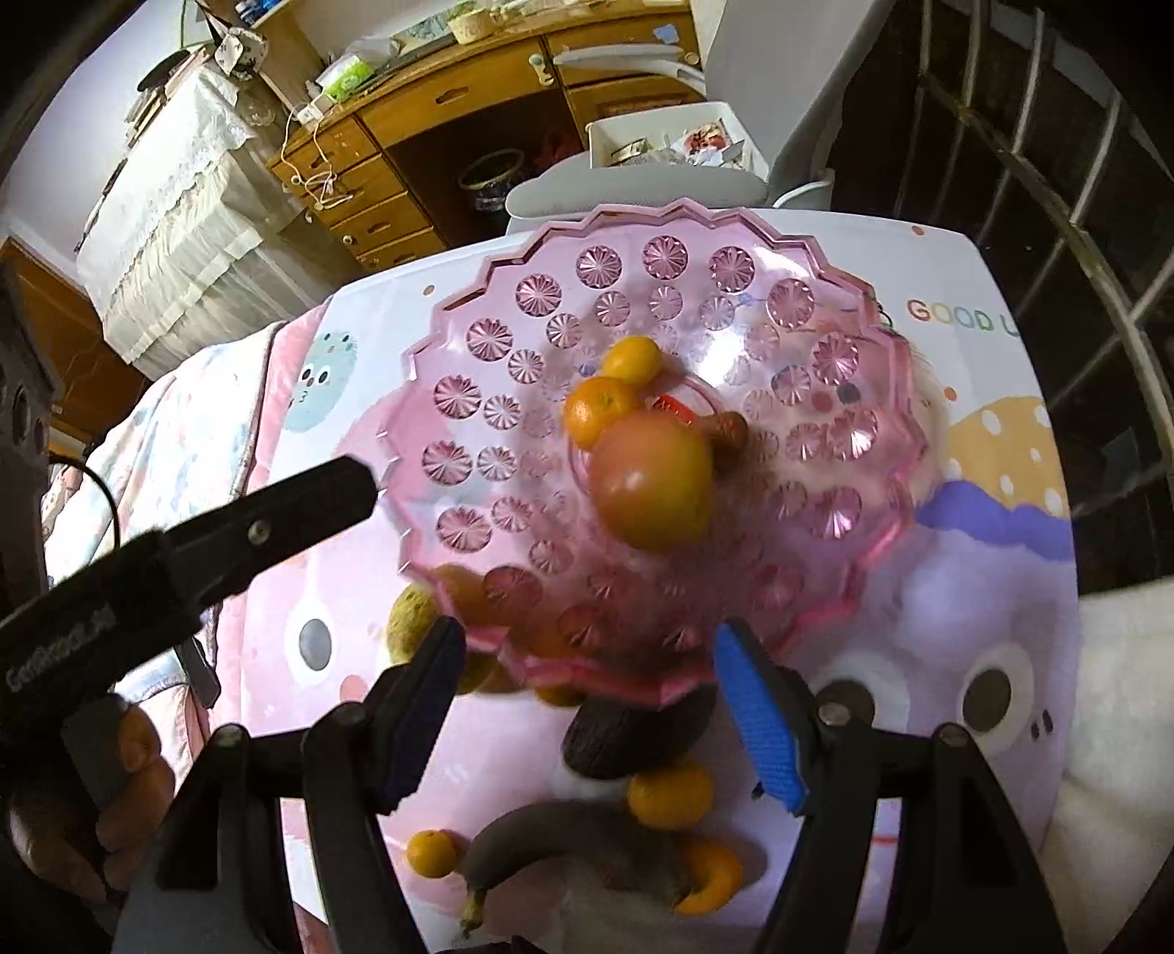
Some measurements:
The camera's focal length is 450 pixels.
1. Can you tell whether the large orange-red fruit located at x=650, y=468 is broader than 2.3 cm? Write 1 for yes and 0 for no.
1
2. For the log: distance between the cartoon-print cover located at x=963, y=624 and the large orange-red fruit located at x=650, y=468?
Roughly 20.3 cm in a straight line.
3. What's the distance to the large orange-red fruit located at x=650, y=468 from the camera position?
It's about 18.4 cm away.
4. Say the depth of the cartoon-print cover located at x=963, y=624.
Approximately 18.0 cm.
